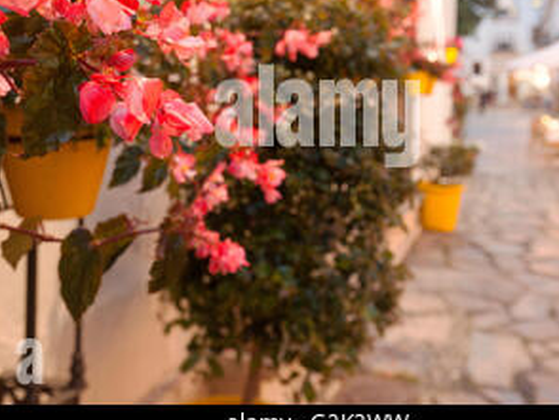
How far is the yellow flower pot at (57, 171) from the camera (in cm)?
131.7
